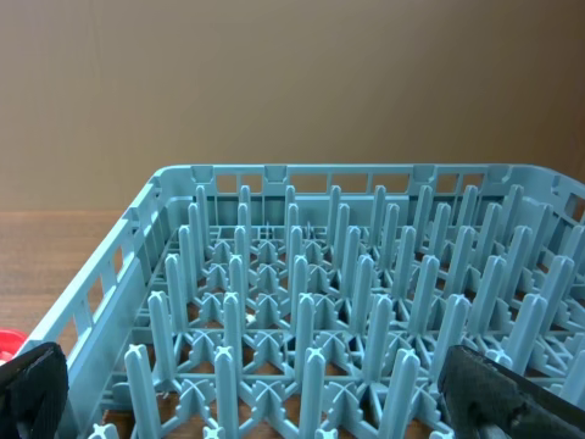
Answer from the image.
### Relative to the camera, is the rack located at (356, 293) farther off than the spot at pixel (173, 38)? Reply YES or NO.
NO

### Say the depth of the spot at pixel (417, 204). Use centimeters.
About 50.8 centimeters.

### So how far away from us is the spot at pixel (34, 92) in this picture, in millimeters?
About 526 millimeters from the camera.

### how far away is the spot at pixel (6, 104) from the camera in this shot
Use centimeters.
About 53.0 centimeters.

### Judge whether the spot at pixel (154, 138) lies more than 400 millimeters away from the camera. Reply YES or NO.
YES

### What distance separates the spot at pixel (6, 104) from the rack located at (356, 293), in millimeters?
Best guess: 551 millimeters.

